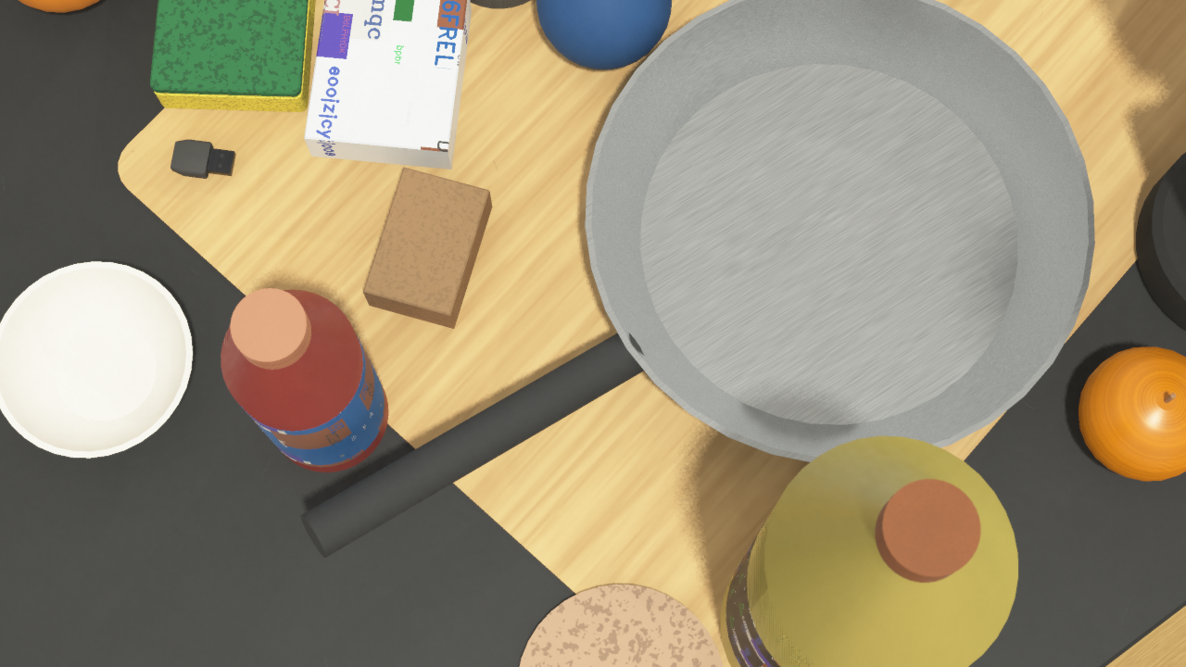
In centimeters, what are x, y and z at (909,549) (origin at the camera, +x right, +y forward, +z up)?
(9.6, 55.8, -6.6)

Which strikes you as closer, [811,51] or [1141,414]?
[1141,414]

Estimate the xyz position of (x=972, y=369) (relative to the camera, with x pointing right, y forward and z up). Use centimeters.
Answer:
(18.3, 88.6, -1.7)

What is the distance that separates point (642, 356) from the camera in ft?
2.785

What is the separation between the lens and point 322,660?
2.817 feet

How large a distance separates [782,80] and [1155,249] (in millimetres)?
200

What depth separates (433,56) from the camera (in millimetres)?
904

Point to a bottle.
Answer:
[304, 378]

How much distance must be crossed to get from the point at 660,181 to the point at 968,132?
15.6 cm

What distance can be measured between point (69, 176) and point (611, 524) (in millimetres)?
322

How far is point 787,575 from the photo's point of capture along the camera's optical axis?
2.047 feet

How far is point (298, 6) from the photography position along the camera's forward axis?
910 mm

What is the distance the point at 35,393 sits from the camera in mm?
879

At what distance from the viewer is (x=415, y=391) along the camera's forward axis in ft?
2.918

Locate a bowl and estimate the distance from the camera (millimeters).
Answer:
(93, 359), 891 millimeters

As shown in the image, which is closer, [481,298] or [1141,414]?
[1141,414]

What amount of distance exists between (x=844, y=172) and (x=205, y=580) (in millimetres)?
368

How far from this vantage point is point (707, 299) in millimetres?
896
